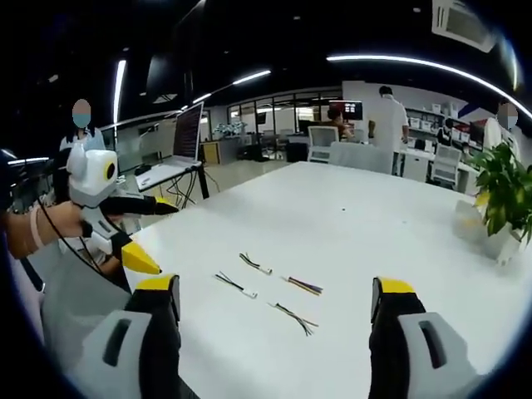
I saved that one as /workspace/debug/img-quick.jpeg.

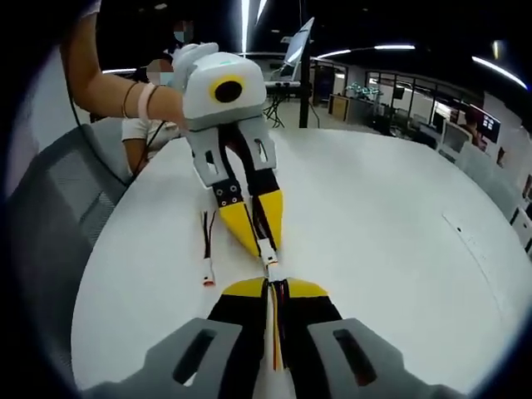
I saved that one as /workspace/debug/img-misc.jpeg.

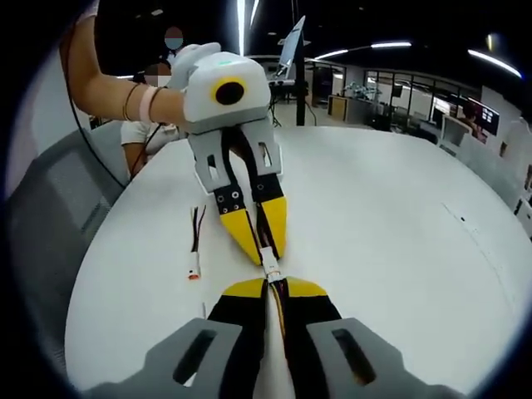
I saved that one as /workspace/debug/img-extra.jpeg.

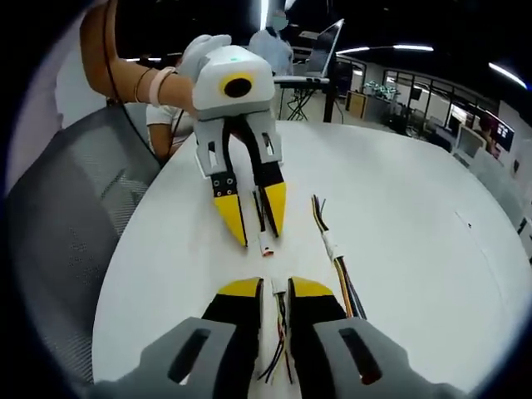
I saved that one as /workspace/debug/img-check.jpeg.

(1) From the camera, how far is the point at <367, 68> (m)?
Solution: The estimated depth of the point at <367, 68> from the camera is 4.0 metres.
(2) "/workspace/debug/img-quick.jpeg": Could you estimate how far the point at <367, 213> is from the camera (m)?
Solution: The depth of the point at <367, 213> is 0.5 metres.
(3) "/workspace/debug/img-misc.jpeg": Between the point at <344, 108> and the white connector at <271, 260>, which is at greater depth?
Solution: Given the point at <344, 108> and the white connector at <271, 260>, the farther one from the lens is the point at <344, 108>.
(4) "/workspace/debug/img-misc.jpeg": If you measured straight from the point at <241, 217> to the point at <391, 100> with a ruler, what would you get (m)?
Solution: The distance from the point at <241, 217> to the point at <391, 100> is 6.0 metres.
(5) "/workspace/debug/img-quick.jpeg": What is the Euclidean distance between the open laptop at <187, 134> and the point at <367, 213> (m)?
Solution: The open laptop at <187, 134> and the point at <367, 213> sit about 0.8 metres from each other.
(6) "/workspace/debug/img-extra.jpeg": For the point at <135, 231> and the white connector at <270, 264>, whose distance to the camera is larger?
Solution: In terms of distance to the camera, between the point at <135, 231> and the white connector at <270, 264> the larger belongs to the point at <135, 231>.
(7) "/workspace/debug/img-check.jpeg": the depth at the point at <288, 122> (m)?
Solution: Along the camera's viewing axis, the point at <288, 122> is 0.5 metres out.
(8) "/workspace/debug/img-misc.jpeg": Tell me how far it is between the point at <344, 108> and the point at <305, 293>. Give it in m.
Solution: The point at <344, 108> and the point at <305, 293> are 5.1 metres apart.
